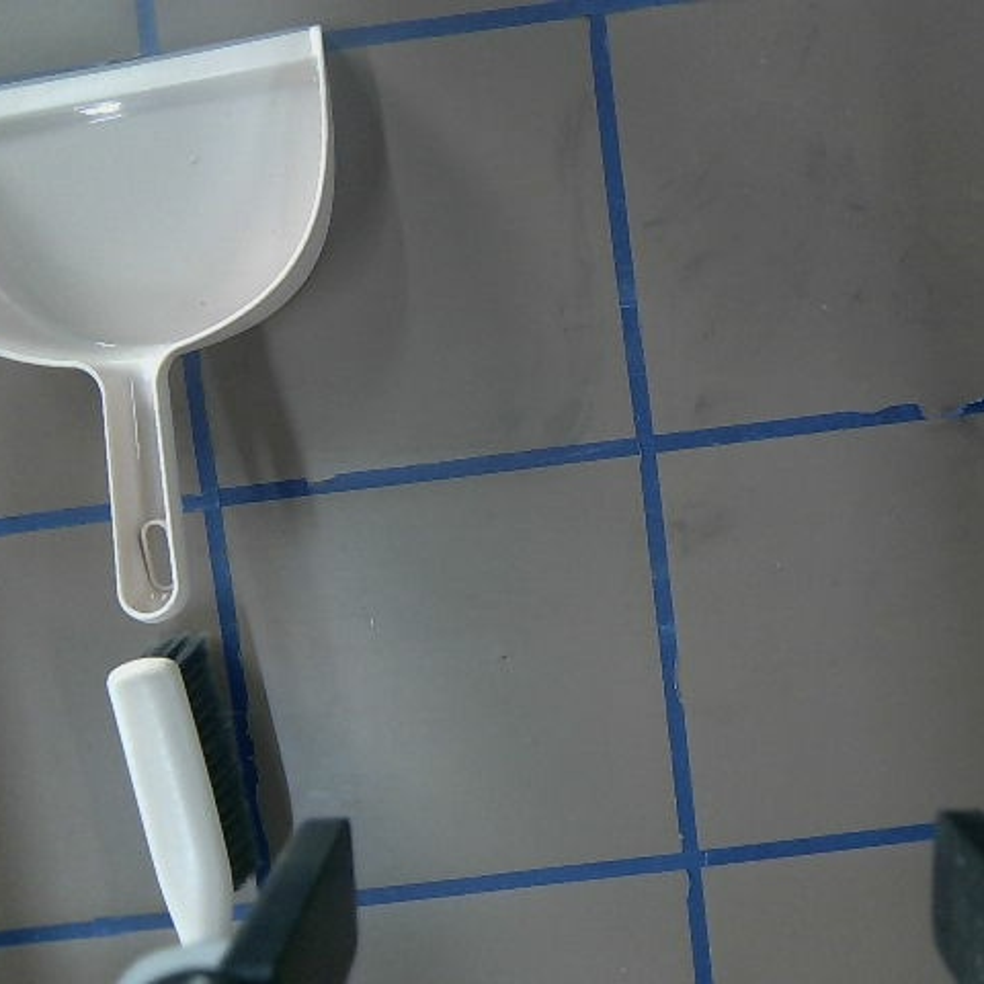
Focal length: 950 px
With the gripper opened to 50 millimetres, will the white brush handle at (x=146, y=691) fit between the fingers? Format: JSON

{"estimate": true}

